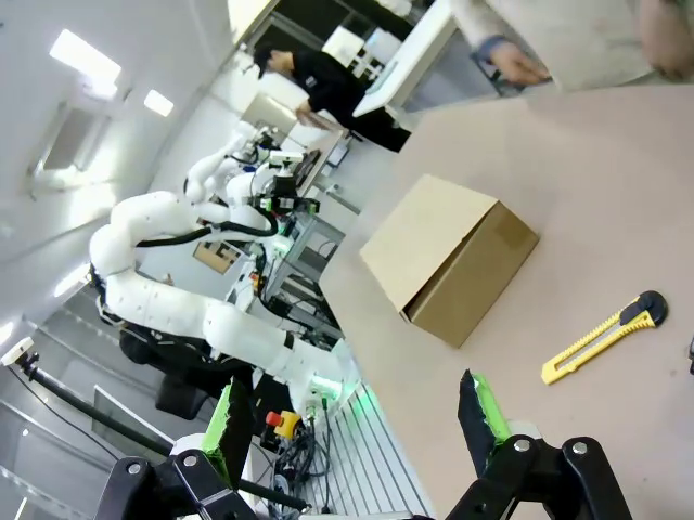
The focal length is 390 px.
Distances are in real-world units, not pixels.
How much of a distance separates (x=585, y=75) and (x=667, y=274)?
0.427 metres

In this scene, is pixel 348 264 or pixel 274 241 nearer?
pixel 348 264

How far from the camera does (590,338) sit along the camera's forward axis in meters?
0.330

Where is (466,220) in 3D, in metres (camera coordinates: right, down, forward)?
(0.147, -0.062, 0.470)

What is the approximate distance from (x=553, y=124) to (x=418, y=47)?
145.5 centimetres

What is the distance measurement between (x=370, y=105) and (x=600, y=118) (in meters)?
1.540

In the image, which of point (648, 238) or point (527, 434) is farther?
point (648, 238)

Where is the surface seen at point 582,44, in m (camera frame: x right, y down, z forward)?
(0.374, -0.359, 0.475)

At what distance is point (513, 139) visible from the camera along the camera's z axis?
62.8cm

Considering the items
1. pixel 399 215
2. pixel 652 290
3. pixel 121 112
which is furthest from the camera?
pixel 121 112

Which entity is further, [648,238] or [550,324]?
[550,324]

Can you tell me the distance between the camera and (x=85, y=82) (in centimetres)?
208.8

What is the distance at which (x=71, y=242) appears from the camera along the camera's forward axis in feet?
10.996

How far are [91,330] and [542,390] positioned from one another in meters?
4.615

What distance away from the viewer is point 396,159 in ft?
3.623

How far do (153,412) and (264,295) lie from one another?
2427 mm

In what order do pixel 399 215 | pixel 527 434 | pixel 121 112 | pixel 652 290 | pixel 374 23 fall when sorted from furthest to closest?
pixel 374 23 > pixel 121 112 > pixel 399 215 > pixel 652 290 > pixel 527 434

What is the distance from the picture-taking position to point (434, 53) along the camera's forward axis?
5.280 feet

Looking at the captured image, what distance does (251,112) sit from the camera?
550.4cm

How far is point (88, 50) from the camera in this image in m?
1.880

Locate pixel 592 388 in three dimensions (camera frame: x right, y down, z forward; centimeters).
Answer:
(22.7, 10.9, 30.7)

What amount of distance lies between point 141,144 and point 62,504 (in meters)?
3.862

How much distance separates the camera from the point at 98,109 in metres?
2.515
